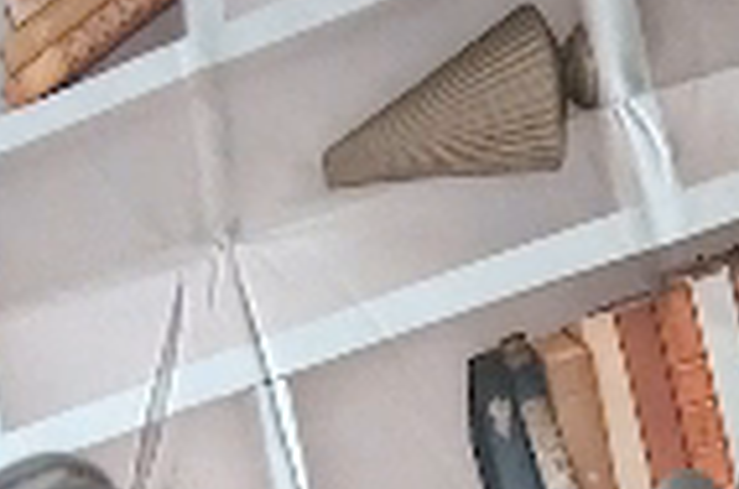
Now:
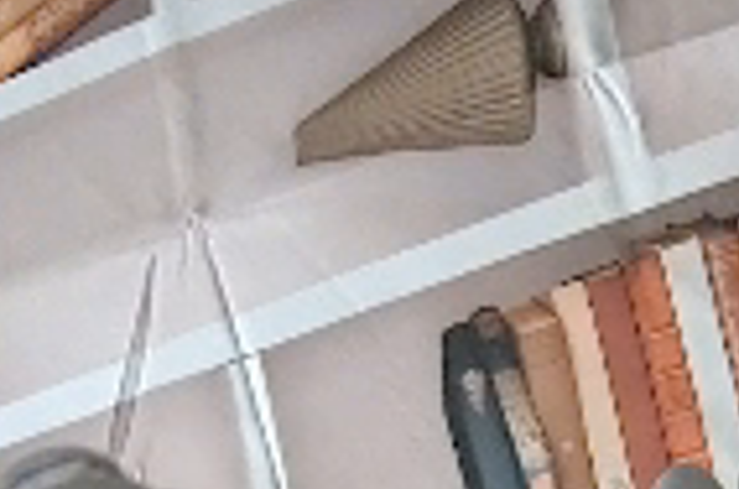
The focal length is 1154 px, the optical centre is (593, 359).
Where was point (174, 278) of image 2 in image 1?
[203, 300]
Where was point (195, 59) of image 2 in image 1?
[228, 81]
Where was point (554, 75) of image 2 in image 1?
[585, 104]
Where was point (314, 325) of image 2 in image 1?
[341, 350]
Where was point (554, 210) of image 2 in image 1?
[582, 240]
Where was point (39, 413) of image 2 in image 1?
[67, 432]
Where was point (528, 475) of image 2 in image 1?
out of view
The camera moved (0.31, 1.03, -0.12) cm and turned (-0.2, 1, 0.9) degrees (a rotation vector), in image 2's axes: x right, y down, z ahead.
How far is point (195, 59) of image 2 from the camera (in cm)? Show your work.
Match in image 1: (228, 81)
Lens distortion: small, but non-square pixels can throw off triangulation
Depth by eye ≈ 55.8 cm
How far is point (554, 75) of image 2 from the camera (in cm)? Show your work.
Match in image 1: (585, 104)
Lens distortion: small, but non-square pixels can throw off triangulation
Depth by eye ≈ 50.6 cm
